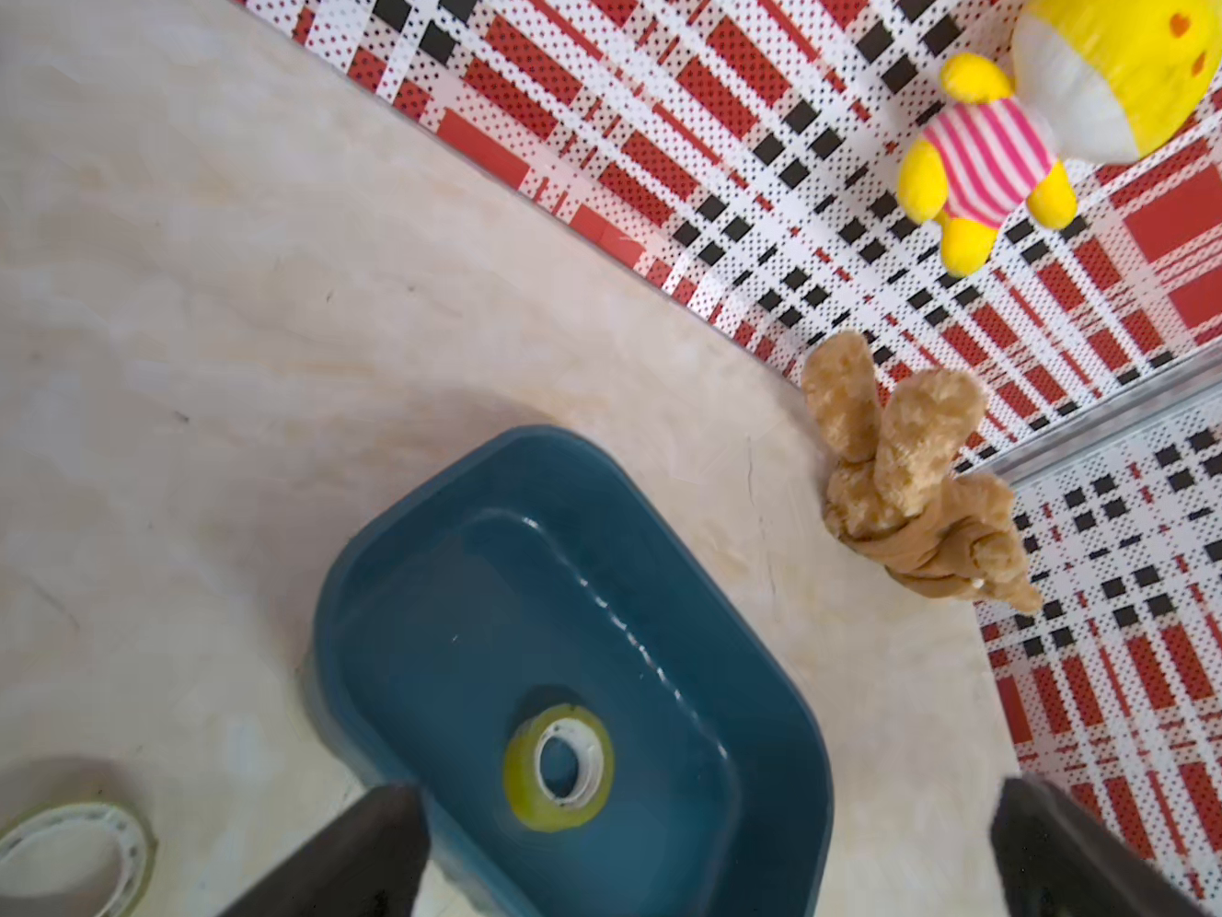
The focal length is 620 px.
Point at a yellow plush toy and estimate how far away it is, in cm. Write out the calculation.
Position in the image: (1124, 29)
Endpoints: (1020, 14), (1134, 161)
Size in pixels = sqrt((1134 - 1020)**2 + (161 - 14)**2) = 186 px
Actual size ~ 10.9 cm
Depth = focal length * actual size / size in pixels = 620 * 10.9 / 186 = 36.3 cm
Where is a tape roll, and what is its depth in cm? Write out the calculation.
Position in the image: (566, 725)
Endpoints: (503, 768), (613, 768)
Size in pixels = 613 - 503 = 110 px
Actual size ~ 5.1 cm
Depth = focal length * actual size / size in pixels = 620 * 5.1 / 110 = 28.7 cm
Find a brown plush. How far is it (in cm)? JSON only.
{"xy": [928, 521], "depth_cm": 52.8}
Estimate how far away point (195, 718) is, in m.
0.217
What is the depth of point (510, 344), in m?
0.400
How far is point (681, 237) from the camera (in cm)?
56.4
